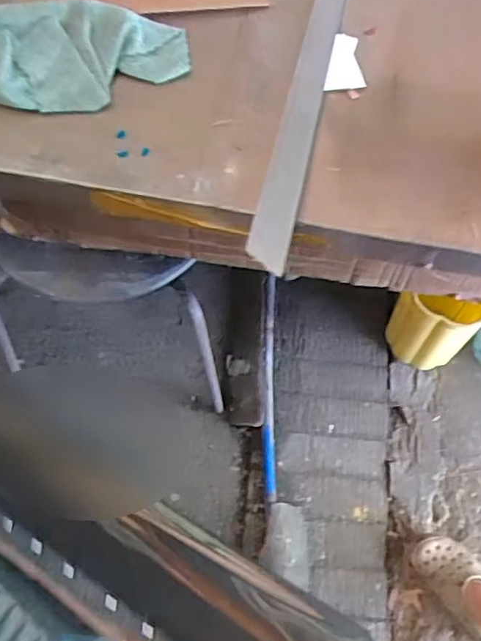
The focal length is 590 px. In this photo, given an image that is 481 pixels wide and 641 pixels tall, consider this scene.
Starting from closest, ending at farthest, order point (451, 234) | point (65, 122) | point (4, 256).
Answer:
1. point (451, 234)
2. point (65, 122)
3. point (4, 256)

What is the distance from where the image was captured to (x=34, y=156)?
63.6 centimetres

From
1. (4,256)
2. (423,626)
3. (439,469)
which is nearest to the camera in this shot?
(4,256)

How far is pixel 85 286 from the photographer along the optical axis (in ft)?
3.097

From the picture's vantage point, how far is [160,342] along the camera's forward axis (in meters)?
1.386

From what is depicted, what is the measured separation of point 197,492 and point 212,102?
80.2cm

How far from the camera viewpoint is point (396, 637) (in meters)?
1.089

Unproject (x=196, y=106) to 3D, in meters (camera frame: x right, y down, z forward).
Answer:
(-0.049, -0.240, 0.671)

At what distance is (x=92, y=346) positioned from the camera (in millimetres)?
1382

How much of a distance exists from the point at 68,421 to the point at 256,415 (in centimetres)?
40.7

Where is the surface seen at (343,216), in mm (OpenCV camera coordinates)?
(105, -105, 594)

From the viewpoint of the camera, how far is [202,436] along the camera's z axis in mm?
1274

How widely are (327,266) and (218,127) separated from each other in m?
0.224

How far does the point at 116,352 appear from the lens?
137.5 centimetres

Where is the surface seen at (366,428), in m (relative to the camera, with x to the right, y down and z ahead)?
(0.278, 0.238, 1.288)

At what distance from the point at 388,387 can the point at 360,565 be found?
39.3 centimetres

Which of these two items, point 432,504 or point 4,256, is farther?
point 432,504

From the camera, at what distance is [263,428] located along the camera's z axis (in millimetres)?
1268

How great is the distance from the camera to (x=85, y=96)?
2.155 feet

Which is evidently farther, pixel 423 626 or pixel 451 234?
pixel 423 626

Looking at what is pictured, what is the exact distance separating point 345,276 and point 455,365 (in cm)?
69.7

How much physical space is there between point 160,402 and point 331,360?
39.5 cm

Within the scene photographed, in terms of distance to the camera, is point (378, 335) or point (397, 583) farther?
point (378, 335)
